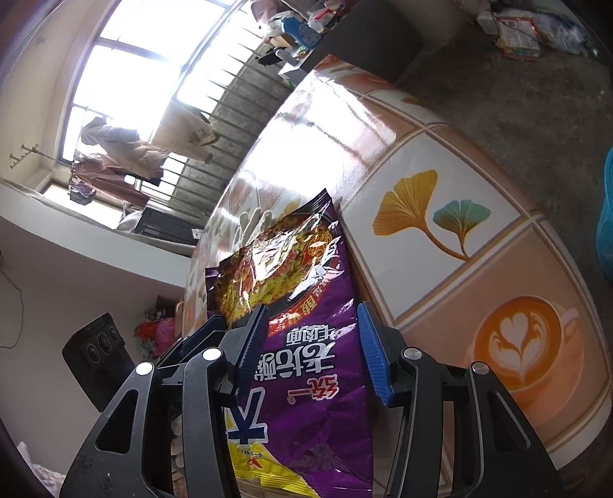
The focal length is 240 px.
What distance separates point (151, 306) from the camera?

54.6 inches

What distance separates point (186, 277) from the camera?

58.4 inches

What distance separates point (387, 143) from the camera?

6.3 inches

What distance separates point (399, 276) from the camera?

4.9 inches

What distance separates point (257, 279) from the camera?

7.9 inches

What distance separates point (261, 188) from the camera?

13.3 inches

